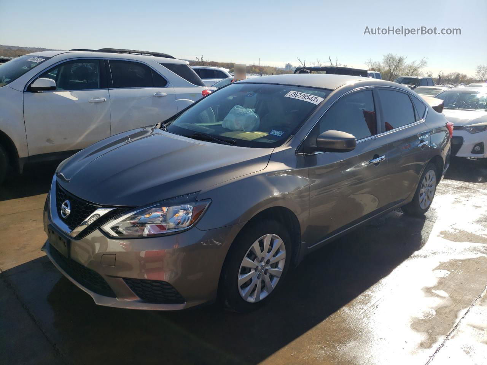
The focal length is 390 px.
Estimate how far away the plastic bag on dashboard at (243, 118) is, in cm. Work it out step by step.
Edge pixels: (222, 121), (260, 121)
True size ≈ 33.3 cm
Size in the image = 260 - 222 = 38 px
Distance from the camera = focal length · true size / size in the image = 390 · 33.3 / 38 = 341.8 cm
